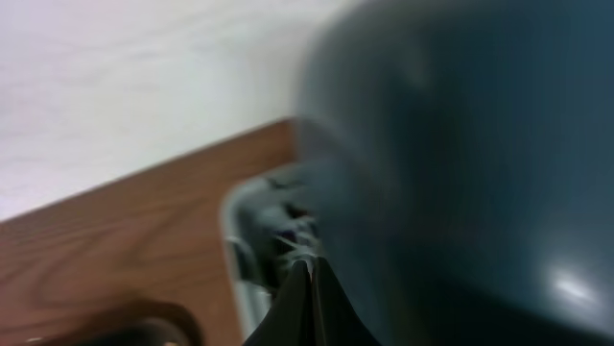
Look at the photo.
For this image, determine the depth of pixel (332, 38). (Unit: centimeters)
30.2cm
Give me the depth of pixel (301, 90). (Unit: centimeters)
34.8cm
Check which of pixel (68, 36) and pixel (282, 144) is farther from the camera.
Pixel (282, 144)
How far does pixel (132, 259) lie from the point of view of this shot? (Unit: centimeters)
32.9cm
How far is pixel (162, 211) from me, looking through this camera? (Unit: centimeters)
34.9cm
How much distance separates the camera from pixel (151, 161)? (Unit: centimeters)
37.4cm
